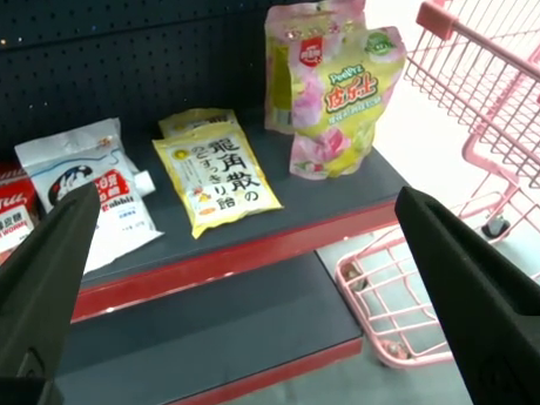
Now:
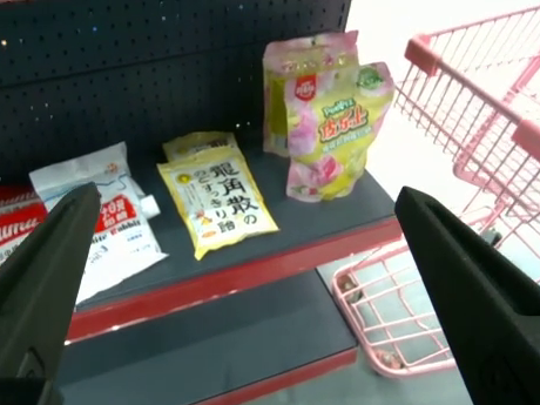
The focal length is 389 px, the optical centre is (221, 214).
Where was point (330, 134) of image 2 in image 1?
[337, 104]
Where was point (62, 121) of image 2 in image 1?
[51, 93]
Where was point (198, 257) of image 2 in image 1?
[196, 235]
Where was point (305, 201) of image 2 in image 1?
[309, 178]
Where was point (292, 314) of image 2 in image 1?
[295, 302]
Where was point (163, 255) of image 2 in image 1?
[158, 233]
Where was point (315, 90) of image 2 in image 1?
[321, 55]
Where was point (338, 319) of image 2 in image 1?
[342, 308]
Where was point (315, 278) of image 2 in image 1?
[317, 263]
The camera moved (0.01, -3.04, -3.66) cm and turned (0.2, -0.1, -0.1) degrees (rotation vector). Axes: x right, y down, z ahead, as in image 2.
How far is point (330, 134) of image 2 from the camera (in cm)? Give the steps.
Match in image 1: (337, 104)
Lens distortion: small
Without the rotation = (337, 104) rotated by (-0.2, 0.1, 0.1) degrees = (338, 106)
Parallax in y = 106 - 134 = -28 px
Pixels from centre = 106 - 214 = -108 px
Depth = (focal length × move down - pixels from centre × move ahead) / parallax = (389 × (-3.04) - (-108) × (-3.66)) / (-28) = (-1182.56 - 395.28) / (-28) = -1577.84 / (-28) = 56.4 cm
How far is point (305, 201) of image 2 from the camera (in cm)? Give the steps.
Match in image 1: (309, 178)
Lens distortion: small
Without the rotation = (309, 178) rotated by (-0.2, 0.1, 0.1) degrees = (310, 180)
Parallax in y = 180 - 201 = -21 px
Pixels from centre = 180 - 214 = -34 px
Depth = (focal length × move down - pixels from centre × move ahead) / parallax = (389 × (-3.04) - (-34) × (-3.66)) / (-21) = (-1182.56 - 124.44) / (-21) = -1307 / (-21) = 62.2 cm
